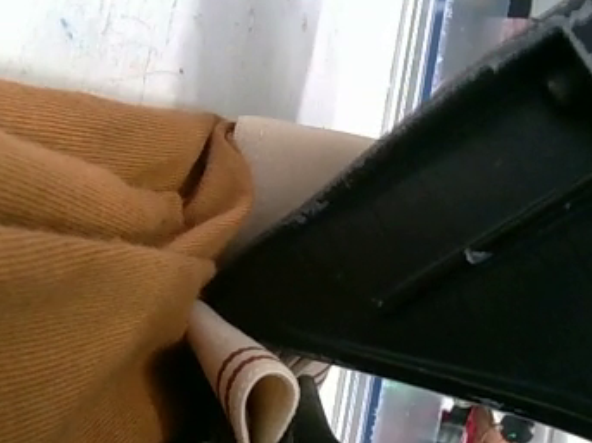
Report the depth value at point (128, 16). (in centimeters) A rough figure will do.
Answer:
10 centimeters.
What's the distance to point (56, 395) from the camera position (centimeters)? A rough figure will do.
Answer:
8 centimeters.
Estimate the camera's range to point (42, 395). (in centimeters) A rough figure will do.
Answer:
8 centimeters.
